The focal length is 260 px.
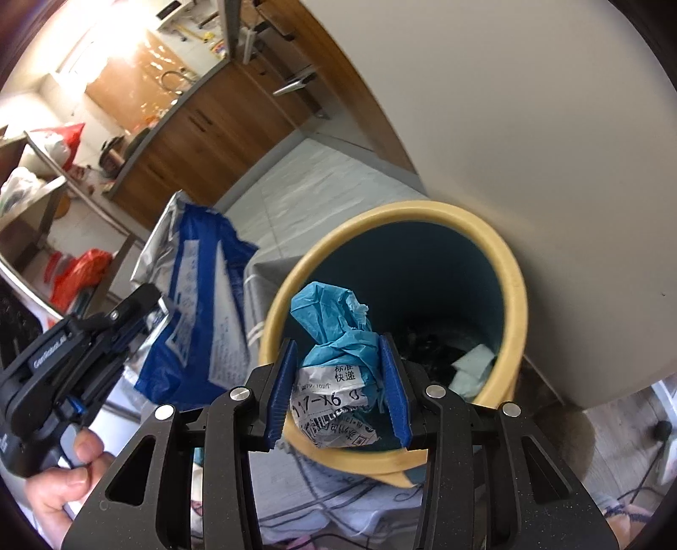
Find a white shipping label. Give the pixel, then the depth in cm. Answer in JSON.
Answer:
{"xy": [330, 400], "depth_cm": 9.8}

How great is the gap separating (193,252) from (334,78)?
509mm

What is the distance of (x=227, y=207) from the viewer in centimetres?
158.9

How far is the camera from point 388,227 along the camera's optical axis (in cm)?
27.9

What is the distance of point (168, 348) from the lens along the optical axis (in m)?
0.12

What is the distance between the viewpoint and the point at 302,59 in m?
0.47

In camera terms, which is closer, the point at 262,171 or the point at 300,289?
the point at 300,289

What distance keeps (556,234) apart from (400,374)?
0.13 m

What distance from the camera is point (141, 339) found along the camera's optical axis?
0.14 meters

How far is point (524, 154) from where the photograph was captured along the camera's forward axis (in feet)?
0.33

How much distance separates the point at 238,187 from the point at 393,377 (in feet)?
5.67

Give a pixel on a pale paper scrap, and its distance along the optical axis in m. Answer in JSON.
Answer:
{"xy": [472, 366], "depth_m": 0.313}

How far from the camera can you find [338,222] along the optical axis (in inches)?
30.80

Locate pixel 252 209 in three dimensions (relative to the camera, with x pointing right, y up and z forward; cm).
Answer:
(-47.0, 37.6, 131.4)

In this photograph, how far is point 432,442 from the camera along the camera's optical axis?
0.204 ft

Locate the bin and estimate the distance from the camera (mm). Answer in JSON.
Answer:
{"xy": [516, 288], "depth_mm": 149}

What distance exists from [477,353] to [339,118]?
0.71 m

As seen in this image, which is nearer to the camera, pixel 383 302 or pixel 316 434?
pixel 316 434

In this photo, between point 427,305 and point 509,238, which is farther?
point 427,305

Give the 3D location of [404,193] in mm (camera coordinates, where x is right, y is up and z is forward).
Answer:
(179, 239, 683)
